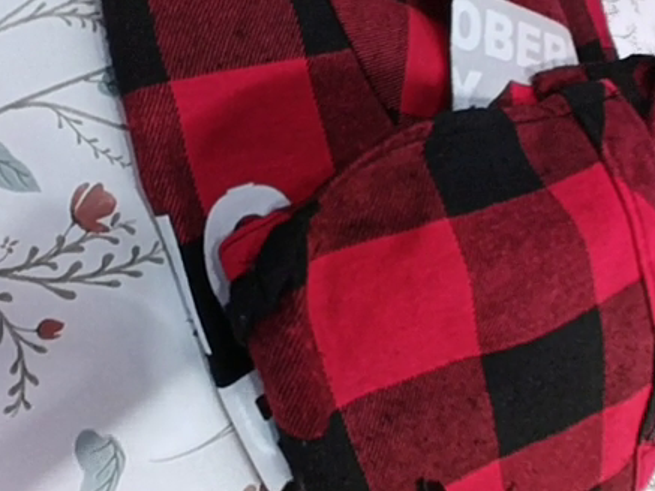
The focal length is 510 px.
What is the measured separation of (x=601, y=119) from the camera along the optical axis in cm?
14.5

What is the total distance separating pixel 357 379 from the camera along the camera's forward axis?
0.118 m

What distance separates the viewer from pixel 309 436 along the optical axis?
11.5cm

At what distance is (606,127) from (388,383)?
105 mm

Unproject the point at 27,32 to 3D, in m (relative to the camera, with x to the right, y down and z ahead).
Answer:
(-0.074, -0.052, 0.103)

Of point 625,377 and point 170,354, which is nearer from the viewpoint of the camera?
point 170,354

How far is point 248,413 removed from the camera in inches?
4.90

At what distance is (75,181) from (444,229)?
89 millimetres

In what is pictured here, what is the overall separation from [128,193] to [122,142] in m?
0.013

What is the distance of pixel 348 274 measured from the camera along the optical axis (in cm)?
11.3

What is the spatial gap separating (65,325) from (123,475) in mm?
40

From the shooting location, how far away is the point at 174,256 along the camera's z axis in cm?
11.6

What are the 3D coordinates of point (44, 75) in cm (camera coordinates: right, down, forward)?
(-6.9, -4.1, 10.6)

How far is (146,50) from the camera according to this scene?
4.13 inches

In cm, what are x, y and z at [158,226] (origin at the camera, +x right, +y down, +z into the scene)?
(-4.2, -0.5, 12.2)

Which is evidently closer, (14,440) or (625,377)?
(14,440)

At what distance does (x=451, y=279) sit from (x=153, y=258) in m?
0.073

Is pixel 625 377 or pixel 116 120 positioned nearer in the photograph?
pixel 116 120

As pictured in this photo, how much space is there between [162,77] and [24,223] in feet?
0.152

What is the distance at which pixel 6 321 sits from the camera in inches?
3.99

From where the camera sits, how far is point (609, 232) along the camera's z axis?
0.134m
